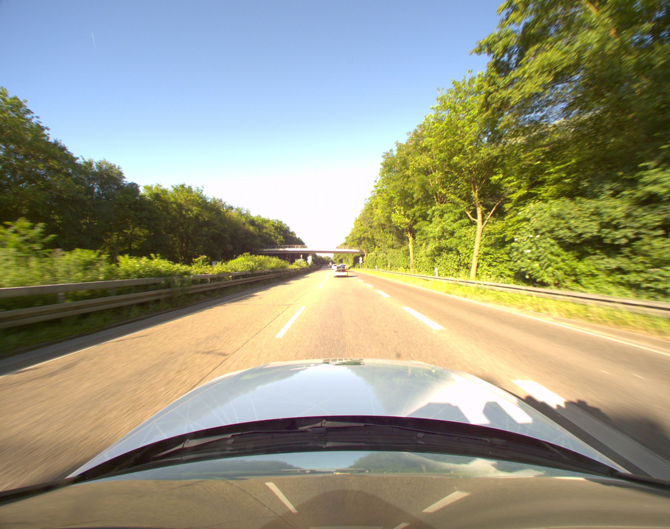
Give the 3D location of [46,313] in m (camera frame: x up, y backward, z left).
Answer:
(-1.07, -5.34, 6.26)

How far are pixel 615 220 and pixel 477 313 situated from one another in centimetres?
534

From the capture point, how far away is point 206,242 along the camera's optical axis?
48.4 metres

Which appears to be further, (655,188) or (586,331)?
(655,188)

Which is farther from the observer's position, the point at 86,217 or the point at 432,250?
the point at 86,217

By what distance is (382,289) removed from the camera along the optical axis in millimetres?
16126

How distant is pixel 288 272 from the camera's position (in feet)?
109

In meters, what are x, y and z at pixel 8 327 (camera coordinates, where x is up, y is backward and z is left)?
(-1.18, -4.67, 6.17)

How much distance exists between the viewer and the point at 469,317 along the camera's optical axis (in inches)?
288

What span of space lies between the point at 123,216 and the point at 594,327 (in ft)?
133

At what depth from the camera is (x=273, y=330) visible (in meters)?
6.11

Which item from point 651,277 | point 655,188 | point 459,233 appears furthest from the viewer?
point 459,233

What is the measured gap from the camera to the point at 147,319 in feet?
24.6

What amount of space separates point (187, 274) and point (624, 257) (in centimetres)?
1649

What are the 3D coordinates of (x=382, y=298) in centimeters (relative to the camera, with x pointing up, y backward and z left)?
(-162, -1164, -201)

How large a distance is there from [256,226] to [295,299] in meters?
63.7

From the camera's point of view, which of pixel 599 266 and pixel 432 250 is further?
pixel 432 250

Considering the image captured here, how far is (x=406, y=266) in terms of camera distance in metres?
31.0

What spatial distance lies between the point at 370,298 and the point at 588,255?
29.3 ft

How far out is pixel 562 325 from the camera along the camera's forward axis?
619 centimetres

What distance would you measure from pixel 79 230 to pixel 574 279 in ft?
145

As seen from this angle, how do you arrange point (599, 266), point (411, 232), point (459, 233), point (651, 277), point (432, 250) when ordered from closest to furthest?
point (651, 277) < point (599, 266) < point (459, 233) < point (432, 250) < point (411, 232)

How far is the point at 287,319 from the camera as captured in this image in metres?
7.25
